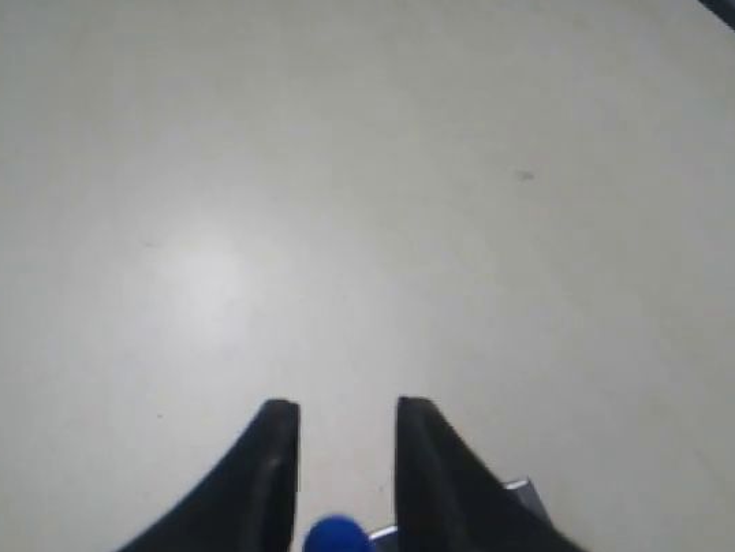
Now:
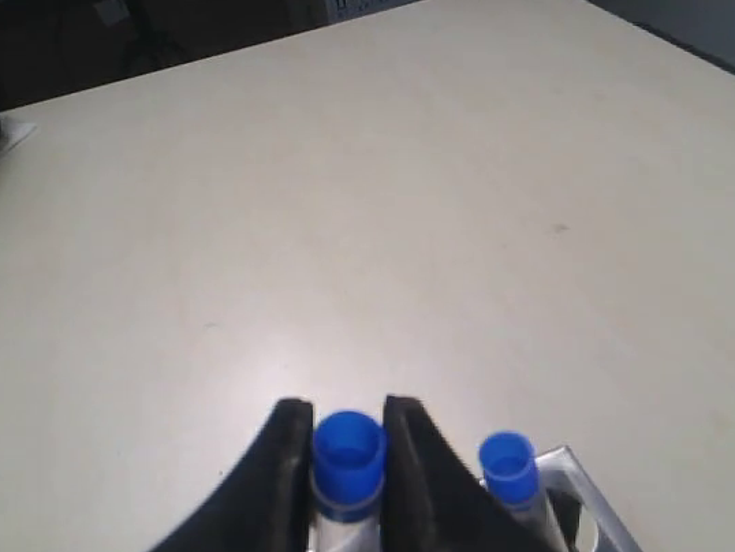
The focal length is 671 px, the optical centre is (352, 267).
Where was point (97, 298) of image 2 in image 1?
[25, 189]
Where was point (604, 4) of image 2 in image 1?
out of view
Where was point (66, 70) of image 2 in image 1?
out of view
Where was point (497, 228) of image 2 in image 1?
[464, 167]
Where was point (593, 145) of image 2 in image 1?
[572, 84]
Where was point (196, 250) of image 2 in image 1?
[139, 146]
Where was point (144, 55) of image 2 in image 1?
out of view
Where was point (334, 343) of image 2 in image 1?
[284, 276]
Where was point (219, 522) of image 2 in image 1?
on the gripper
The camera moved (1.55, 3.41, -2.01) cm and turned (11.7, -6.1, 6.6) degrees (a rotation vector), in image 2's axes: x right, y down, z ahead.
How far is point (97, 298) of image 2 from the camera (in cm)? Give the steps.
In image 1: (25, 189)
Lens distortion: small
Corrected for the turn = (25, 189) rotated by (-11.7, 6.1, -6.6) degrees = (110, 359)
Shift in y = 359 - 298 = 61 px
Pixels from centre = 359 - 267 = 92 px
Depth = (focal length · move down - pixels from centre · move ahead) / shift = (671 · 3.41 - 92 · (-2.01)) / 61 = (2288.11 - (-184.92)) / 61 = 2473.03 / 61 = 40.5 cm
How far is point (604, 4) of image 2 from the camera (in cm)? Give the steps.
In image 1: out of view, so can't triangulate
Estimated depth ≈ 125.6 cm
